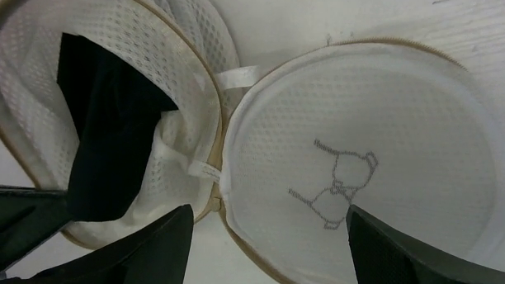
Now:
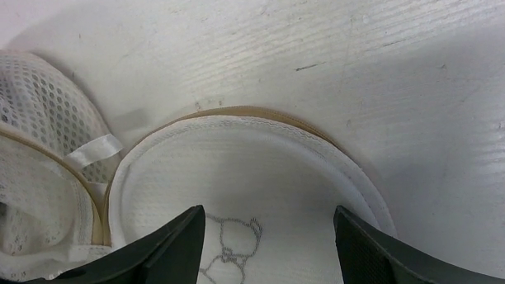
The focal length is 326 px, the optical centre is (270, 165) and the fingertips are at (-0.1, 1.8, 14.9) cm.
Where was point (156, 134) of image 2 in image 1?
[287, 65]
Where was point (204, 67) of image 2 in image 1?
[341, 1]
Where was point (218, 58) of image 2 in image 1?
out of view
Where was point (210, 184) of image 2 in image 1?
[332, 116]
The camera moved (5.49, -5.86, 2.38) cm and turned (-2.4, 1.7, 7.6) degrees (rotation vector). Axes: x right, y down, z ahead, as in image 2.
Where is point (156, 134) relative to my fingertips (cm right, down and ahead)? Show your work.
Match in image 1: (287, 65)
Lens distortion: small
Without the rotation = (287, 65) rotated by (2.4, -1.7, -7.6) degrees = (263, 49)
Disparity in x = 263 - 156 = 107 px
Pixels from centre = 263 - 270 = -7 px
Depth = (focal length * move right - pixels from centre * move ahead) / disparity = (326 * 5.49 - (-7) * 2.38) / 107 = (1789.74 - (-16.66)) / 107 = 1806.4 / 107 = 16.9 cm
Right of the camera = (x - centre x) * depth / focal length = (156 - 270) * 16.9 / 326 = -5.9 cm
Down from the camera = (y - centre y) * depth / focal length = (134 - 165) * 16.9 / 326 = -1.6 cm
Offset = (right, down, depth) - fingertips = (-5.9, -1.6, 16.9) - (-0.1, 1.8, 14.9) = (-5.8, -3.4, 2.0) cm
If I closed now, would that point be between the fingertips? no
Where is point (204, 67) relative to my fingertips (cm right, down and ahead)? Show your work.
Match in image 1: (341, 1)
Lens distortion: small
Without the rotation = (341, 1) rotated by (2.4, -1.7, -7.6) degrees = (309, -23)
Disparity in x = 309 - 204 = 105 px
Pixels from centre = 309 - 270 = 39 px
Depth = (focal length * move right - pixels from centre * move ahead) / disparity = (326 * 5.49 - 39 * 2.38) / 105 = (1789.74 - 92.82) / 105 = 1696.92 / 105 = 16.2 cm
Right of the camera = (x - centre x) * depth / focal length = (204 - 270) * 16.2 / 326 = -3.3 cm
Down from the camera = (y - centre y) * depth / focal length = (67 - 165) * 16.2 / 326 = -4.9 cm
Offset = (right, down, depth) - fingertips = (-3.3, -4.9, 16.2) - (-0.1, 1.8, 14.9) = (-3.2, -6.7, 1.3) cm
If I closed now, would that point be between the fingertips? no
